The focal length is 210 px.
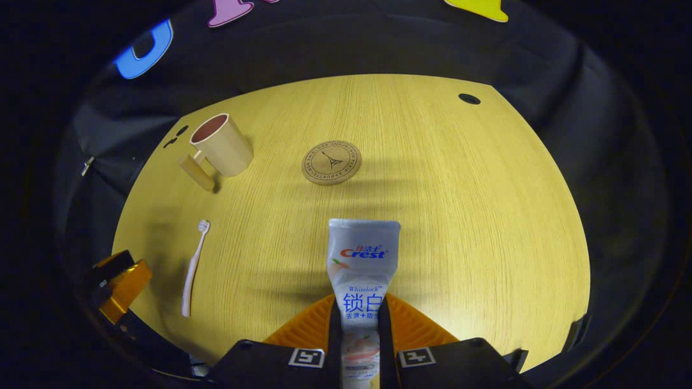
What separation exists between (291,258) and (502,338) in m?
0.300

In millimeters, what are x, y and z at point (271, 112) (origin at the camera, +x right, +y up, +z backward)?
(-175, 219, -429)

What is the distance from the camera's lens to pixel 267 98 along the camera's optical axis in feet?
1.577

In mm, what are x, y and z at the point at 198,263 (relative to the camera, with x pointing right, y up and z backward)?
(-235, -117, -246)

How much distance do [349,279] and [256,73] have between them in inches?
24.34

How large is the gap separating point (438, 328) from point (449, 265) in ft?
0.476

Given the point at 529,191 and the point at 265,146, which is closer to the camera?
the point at 529,191

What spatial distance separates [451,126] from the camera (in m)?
0.331

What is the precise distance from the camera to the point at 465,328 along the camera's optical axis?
0.515 ft

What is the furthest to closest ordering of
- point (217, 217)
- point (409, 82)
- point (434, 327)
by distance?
point (409, 82), point (217, 217), point (434, 327)

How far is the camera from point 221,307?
20.6 centimetres

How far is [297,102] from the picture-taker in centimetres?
43.8

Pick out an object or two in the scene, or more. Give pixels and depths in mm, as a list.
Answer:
- desktop (459, 228): 227 mm
- coaster (331, 162): 307 mm
- toothpaste (362, 260): 128 mm

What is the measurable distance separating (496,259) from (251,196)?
0.364 metres

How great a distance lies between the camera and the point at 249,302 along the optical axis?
209mm

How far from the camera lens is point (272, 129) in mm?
389

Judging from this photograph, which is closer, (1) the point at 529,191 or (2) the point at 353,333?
(2) the point at 353,333

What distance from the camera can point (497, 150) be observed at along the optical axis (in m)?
0.289
